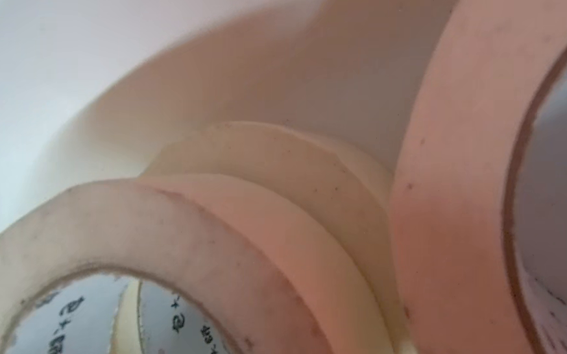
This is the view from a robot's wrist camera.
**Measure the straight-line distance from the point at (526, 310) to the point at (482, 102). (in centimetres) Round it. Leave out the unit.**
3

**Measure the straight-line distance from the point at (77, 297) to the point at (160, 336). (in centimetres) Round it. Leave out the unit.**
5

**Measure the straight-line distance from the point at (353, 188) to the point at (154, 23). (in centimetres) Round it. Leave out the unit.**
7

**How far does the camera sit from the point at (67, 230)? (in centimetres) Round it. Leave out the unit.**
10

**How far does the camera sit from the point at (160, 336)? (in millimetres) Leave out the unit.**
157

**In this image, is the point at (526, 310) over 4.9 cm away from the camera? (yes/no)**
yes

